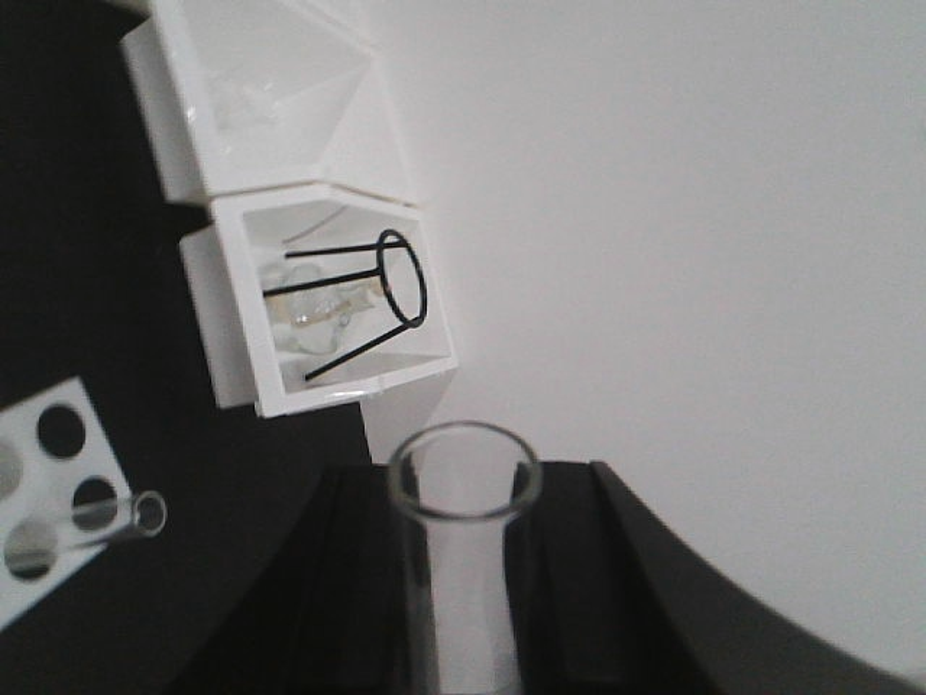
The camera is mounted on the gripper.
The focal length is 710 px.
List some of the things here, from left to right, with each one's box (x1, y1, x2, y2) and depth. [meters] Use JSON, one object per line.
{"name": "white plastic bin", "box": [123, 0, 409, 203], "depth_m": 0.654}
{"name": "white plastic bin", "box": [181, 185, 456, 417], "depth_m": 0.490}

